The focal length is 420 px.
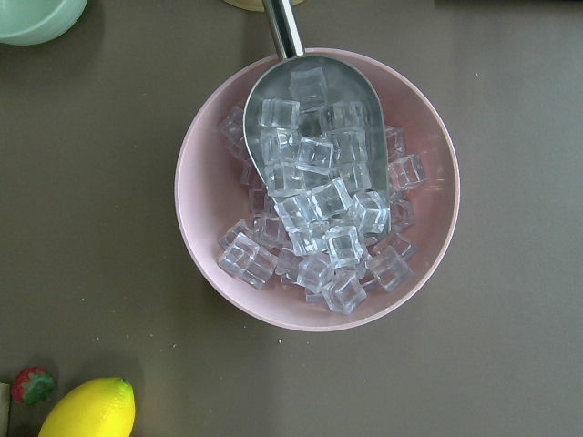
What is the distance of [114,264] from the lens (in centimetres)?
39.6

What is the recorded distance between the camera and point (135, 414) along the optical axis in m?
0.388

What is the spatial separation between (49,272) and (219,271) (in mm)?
196

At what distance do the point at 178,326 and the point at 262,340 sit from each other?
8.0 cm

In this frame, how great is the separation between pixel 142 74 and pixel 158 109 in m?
0.039

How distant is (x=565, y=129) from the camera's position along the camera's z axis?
382mm

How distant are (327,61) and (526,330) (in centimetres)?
29.2

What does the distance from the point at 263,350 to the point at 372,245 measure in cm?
15.2

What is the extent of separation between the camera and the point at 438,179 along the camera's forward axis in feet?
1.030

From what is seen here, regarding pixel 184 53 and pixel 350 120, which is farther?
pixel 184 53

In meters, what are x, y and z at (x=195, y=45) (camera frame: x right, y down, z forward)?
(-0.093, -0.164, 0.403)

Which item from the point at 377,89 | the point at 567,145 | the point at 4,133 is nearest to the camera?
the point at 377,89

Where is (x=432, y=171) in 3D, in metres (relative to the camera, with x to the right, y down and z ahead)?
(0.106, -0.035, 0.321)

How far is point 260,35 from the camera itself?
0.401m

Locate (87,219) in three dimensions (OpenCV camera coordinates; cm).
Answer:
(-19.4, 0.3, 40.0)

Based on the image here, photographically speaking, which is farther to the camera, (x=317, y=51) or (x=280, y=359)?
(x=280, y=359)

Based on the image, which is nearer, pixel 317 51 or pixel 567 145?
pixel 317 51

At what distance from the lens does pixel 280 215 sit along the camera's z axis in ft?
1.010

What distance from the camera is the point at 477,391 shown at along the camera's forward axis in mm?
375

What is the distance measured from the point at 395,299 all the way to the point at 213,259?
0.136 m

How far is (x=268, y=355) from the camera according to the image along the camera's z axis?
1.264ft

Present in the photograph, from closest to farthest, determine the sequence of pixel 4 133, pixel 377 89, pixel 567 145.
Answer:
pixel 377 89 → pixel 567 145 → pixel 4 133

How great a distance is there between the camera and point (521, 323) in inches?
14.80
